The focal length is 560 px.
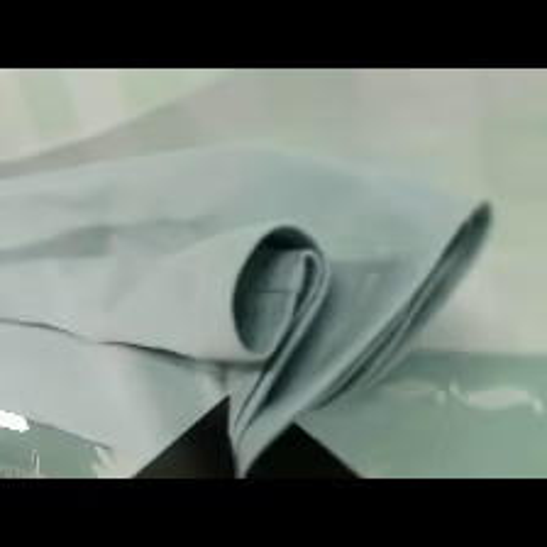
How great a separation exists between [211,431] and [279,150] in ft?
0.41

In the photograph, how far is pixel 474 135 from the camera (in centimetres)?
18.8

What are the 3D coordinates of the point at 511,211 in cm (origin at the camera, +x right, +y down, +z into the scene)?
(9.3, -3.1, 19.0)

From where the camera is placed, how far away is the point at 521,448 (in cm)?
21.1

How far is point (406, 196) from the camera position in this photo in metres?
0.20

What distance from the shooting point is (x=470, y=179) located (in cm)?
19.4

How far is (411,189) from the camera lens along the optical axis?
0.20 meters

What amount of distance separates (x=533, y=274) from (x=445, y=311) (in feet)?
0.10

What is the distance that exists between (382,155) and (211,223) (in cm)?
7.8

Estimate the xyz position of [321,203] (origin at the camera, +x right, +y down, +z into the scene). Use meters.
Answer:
(0.033, -0.039, 0.218)

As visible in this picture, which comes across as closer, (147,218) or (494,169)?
(494,169)

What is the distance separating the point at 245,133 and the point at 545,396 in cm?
15.6

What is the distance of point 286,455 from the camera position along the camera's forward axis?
0.14 metres

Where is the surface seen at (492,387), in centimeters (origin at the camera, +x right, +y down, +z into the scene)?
(9.4, 3.1, 20.7)

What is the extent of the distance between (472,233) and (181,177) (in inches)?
5.03

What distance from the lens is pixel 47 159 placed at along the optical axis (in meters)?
0.32

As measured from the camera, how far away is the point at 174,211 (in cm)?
25.8

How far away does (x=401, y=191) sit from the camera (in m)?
0.20
